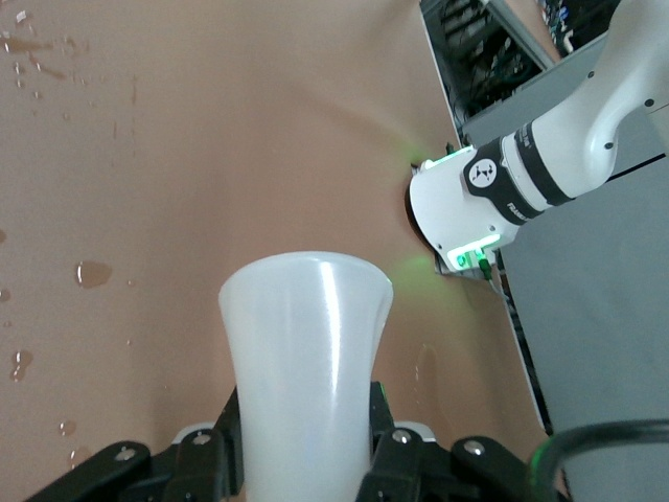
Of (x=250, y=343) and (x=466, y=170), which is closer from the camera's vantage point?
(x=250, y=343)

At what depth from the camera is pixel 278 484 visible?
0.376ft

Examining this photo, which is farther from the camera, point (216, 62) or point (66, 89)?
point (216, 62)

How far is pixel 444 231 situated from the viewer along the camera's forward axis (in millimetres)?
566

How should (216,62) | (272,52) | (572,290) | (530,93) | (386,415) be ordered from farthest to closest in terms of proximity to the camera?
(530,93)
(572,290)
(272,52)
(216,62)
(386,415)

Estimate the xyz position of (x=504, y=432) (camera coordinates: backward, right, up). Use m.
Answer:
(-0.569, 0.237, -0.255)

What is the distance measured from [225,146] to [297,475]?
1.138 feet

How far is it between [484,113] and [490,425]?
1.187m

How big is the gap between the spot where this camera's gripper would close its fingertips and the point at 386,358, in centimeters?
30.4

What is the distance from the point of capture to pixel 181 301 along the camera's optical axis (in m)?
0.316

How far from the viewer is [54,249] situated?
0.268 m

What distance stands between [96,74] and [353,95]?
362mm

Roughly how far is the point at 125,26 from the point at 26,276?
25.2cm

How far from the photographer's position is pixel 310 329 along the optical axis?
123mm

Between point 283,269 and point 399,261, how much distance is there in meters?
0.421

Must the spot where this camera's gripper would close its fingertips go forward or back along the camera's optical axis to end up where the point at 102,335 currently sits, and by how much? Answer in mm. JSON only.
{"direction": "forward", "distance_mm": 107}

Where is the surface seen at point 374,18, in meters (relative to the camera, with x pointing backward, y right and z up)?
(-0.755, 0.071, 0.440)

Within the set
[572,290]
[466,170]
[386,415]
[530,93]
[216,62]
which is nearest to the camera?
[386,415]

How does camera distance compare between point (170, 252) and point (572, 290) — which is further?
point (572, 290)

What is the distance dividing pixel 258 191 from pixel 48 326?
0.217 metres

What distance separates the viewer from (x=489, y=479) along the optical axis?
0.095 m

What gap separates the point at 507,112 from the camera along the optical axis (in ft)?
4.463

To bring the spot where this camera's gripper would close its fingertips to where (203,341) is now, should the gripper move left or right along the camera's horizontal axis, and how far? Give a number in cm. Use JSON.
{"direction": "left", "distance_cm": 9.4}

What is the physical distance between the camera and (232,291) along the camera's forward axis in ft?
0.438

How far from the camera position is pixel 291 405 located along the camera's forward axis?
0.118m

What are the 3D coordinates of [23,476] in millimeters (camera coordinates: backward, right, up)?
(-221, -172, -123)

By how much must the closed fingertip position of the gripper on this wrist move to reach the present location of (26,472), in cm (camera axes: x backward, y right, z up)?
(-5.9, -16.1, -6.2)
